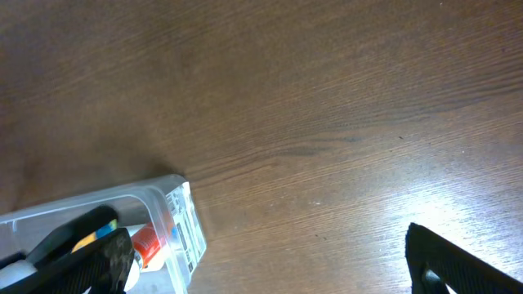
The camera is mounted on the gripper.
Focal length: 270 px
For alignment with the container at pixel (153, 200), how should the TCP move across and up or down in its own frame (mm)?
It's 97 mm left and 73 mm down.
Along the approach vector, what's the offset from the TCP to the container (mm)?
Roughly 125 mm ahead of the tips.
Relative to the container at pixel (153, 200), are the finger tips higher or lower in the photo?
The finger tips are lower in the photo.
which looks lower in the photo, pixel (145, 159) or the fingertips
In the photo, the fingertips appear lower than pixel (145, 159).
